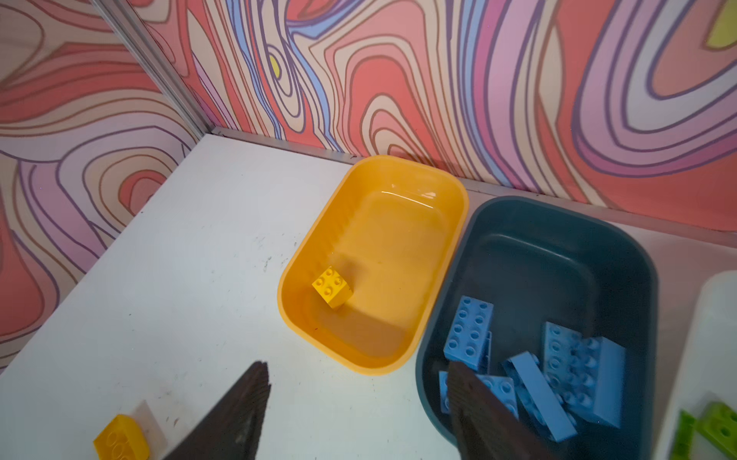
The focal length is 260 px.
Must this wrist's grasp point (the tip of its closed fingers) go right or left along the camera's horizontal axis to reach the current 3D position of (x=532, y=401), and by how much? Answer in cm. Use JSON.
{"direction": "right", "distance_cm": 17.2}

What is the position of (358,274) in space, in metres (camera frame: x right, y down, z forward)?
(0.007, 0.058, 0.353)

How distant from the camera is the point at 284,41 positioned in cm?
37.6

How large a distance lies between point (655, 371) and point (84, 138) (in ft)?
2.57

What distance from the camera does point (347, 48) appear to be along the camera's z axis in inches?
13.64

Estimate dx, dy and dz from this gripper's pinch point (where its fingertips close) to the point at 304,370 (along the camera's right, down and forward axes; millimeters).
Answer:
(-58, 108, 214)

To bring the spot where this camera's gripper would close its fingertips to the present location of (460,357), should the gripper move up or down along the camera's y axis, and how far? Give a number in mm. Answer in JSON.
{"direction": "down", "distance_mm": 66}

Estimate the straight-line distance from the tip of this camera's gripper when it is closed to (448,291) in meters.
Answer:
0.20

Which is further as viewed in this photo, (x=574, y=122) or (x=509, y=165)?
(x=509, y=165)

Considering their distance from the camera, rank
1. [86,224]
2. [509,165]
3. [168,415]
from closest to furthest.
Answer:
[168,415], [509,165], [86,224]

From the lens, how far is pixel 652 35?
227 mm

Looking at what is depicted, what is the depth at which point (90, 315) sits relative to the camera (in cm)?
40.0

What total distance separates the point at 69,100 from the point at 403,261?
0.58 m

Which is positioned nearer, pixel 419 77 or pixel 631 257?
pixel 631 257

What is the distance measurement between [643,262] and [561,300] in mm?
78

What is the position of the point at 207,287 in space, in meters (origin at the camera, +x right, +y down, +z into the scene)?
(-0.218, 0.082, 0.388)

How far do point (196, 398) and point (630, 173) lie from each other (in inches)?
23.30

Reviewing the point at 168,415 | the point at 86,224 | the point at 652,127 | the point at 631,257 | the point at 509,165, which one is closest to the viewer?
the point at 631,257

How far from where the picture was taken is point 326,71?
0.39 metres

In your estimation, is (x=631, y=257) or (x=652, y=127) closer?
(x=631, y=257)

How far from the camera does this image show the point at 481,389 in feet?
0.25

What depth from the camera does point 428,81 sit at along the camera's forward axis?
33.5 centimetres

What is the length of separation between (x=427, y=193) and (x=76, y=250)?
625mm

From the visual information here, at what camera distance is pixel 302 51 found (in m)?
0.38

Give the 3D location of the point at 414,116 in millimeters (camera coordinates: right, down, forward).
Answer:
(90, -156, 381)

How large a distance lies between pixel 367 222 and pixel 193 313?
0.28 meters

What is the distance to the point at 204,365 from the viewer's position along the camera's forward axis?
1.088 ft
